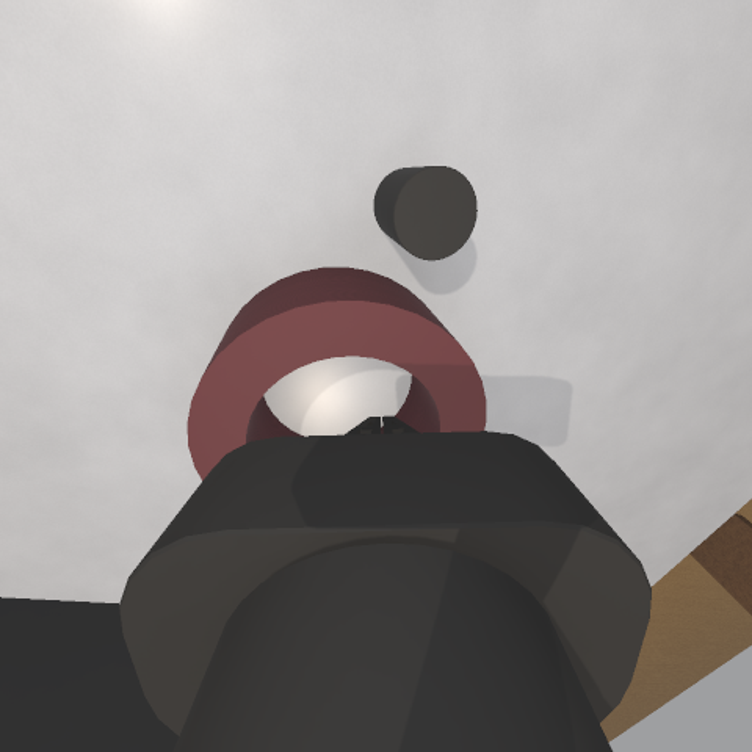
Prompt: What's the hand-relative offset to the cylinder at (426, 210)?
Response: In the tool frame, the cylinder at (426, 210) is offset from the fingertips by 0.5 in right, 3.1 in up and 0.3 in back.

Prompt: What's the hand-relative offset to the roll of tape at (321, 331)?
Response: In the tool frame, the roll of tape at (321, 331) is offset from the fingertips by 0.8 in left, 1.7 in up and 0.5 in back.

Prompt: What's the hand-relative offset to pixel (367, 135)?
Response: In the tool frame, pixel (367, 135) is offset from the fingertips by 0.2 in left, 4.3 in up and 1.0 in forward.

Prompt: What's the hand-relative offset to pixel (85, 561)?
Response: In the tool frame, pixel (85, 561) is offset from the fingertips by 6.9 in left, 4.2 in down and 1.5 in forward.

